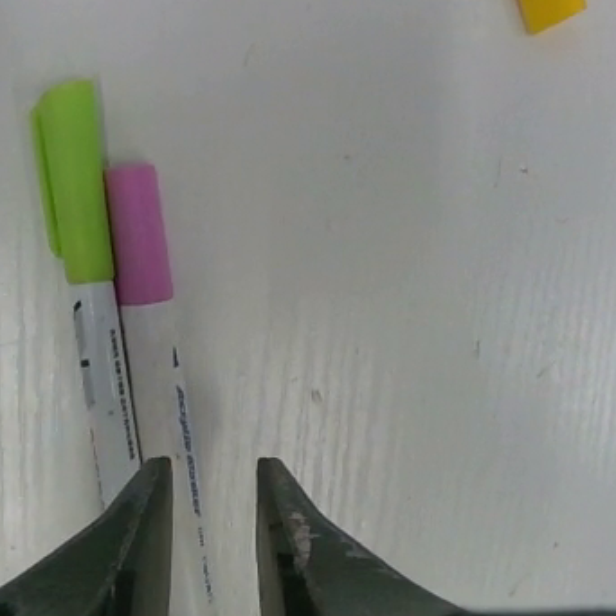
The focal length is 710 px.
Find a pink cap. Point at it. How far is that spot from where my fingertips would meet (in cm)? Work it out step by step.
Where the fingertips would meet: pixel (212, 473), depth ≈ 14.9 cm
Pink cap: pixel (134, 195), depth ≈ 15.4 cm
Ahead = object depth - fingertip depth = 15.4 - 14.9 = 0.5 cm
Right of the fingertips ≈ -1.7 cm
Down from the fingertips ≈ -6.0 cm
Total distance = √(ahead² + right² + down²) = √(0.5² + (-1.7)² + (-6.0)²) = 6.3 cm
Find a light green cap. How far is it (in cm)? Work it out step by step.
Location: (65, 117)
Edge pixels: (61, 85), (81, 284)
Apparent span = √((81 - 61)² + (284 - 85)²) = 200 px
Physical span ≈ 4.1 cm
Depth = focal length × physical span / apparent span = 710 × 4.1 / 200 = 14.6 cm
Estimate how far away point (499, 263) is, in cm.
17.6
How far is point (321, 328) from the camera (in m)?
0.17
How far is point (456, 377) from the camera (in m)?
0.18
